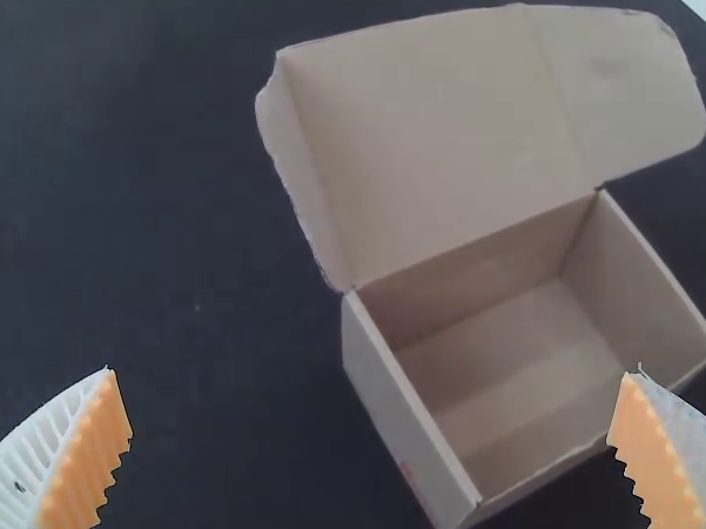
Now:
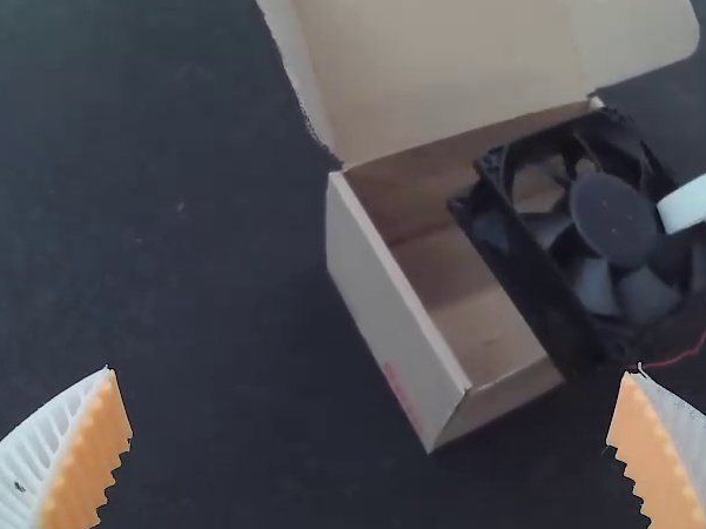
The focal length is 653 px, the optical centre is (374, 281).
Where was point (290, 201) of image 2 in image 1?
[305, 299]
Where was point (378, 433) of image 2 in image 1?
[395, 525]
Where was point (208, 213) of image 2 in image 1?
[225, 312]
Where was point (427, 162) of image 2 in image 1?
[438, 270]
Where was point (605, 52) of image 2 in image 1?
[613, 144]
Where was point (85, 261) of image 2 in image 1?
[107, 359]
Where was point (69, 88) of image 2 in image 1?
[80, 174]
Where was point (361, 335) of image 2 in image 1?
[377, 433]
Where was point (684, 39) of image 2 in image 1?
[692, 130]
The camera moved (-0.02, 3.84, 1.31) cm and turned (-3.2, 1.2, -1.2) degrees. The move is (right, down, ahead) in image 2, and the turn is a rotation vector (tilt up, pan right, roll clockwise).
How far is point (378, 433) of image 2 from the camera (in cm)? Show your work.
Same point in image 1: (395, 525)
Lens distortion: too large to triangulate
Depth by eye ≈ 33.8 cm
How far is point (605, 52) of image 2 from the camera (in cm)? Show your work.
Same point in image 1: (613, 144)
Lens distortion: too large to triangulate
Depth by eye ≈ 34.5 cm
